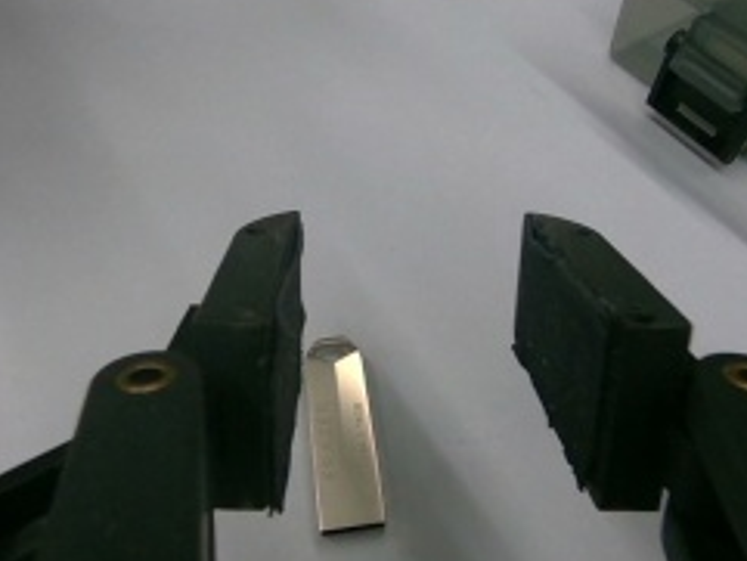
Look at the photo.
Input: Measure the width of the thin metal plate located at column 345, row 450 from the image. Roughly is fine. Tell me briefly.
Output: Probably around 12 mm.
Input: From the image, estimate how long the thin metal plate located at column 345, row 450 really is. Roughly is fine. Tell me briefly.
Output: It comes to about 39 mm.
